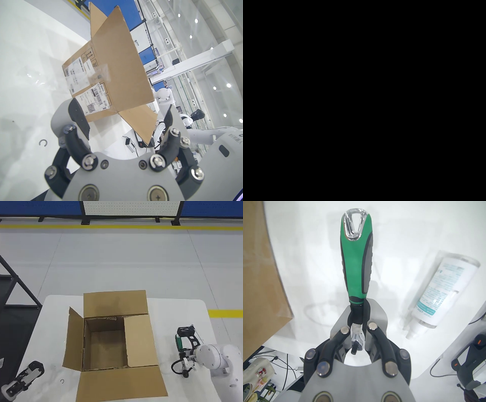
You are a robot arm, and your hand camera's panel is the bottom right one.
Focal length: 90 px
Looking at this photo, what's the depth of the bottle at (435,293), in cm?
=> Roughly 11.2 centimetres from the viewpoint.
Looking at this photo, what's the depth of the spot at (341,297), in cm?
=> Roughly 16.3 centimetres from the viewpoint.
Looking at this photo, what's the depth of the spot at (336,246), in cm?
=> Roughly 12.5 centimetres from the viewpoint.
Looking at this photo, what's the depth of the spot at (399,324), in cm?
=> Roughly 17.8 centimetres from the viewpoint.
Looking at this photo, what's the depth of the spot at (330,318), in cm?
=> Roughly 18.9 centimetres from the viewpoint.
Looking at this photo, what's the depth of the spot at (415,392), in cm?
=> Roughly 161.2 centimetres from the viewpoint.
